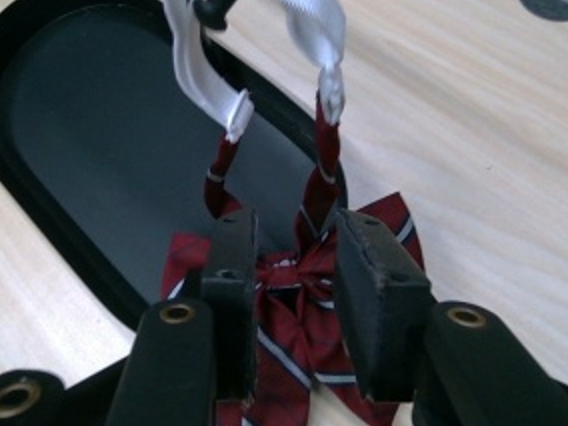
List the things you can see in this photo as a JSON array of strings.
["black gripper", "dark red striped bow tie", "white strap", "black oval tray", "light wooden surface"]
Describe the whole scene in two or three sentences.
A dark red bow tie with pale stripes lies partly over a black tray with rounded ends, on a light wood-grain surface. Its white strap extends away from the bow toward the top of the picture. The two black jaws of a gripper reach in from the bottom, one on each side of the bow's knot.
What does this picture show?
A black gripper is closing around a dark red striped bow tie with a white strap, next to a black oval tray on a light wooden surface.
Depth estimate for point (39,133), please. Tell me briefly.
30.0 centimeters.
